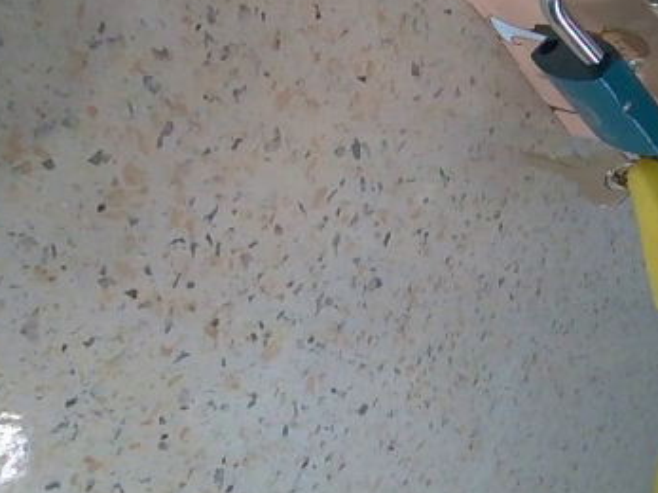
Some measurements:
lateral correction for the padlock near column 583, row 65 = right
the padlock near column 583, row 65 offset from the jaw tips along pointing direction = 0.076 metres
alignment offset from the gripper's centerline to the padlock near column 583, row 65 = right: 0.058 metres, up: 0.029 metres
